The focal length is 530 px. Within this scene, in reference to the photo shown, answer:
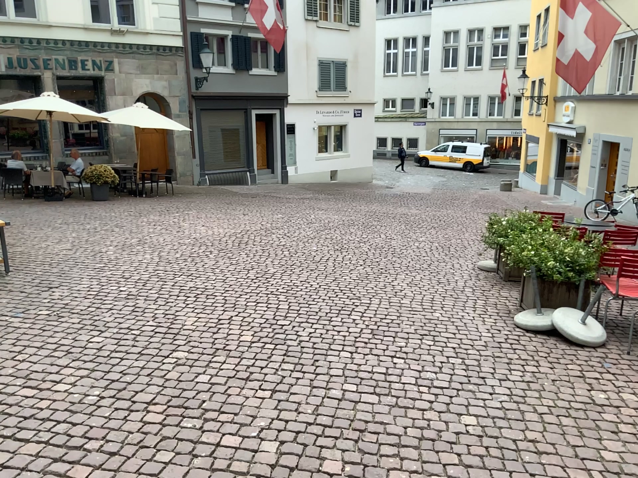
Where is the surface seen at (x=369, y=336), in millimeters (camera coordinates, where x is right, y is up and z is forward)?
(458, -804, 4375)

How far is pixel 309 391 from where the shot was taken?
10.9 ft

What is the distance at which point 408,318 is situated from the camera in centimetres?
488

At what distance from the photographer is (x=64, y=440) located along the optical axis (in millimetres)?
2623

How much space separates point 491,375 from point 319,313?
1698mm

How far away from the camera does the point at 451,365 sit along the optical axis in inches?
152

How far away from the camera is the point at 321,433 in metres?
2.83

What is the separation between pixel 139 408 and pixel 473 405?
78.3 inches

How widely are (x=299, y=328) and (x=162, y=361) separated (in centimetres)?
123

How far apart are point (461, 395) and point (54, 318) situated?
329cm

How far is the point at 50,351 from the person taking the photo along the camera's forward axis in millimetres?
3734

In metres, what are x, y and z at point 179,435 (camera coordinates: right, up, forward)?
(-0.69, -1.02, 2.73)

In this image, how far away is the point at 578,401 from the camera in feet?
11.1

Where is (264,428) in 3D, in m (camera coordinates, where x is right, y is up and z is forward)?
(-0.27, -1.02, 2.84)

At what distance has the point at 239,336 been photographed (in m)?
4.21

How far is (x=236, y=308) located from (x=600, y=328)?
10.7ft

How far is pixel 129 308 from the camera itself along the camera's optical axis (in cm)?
476
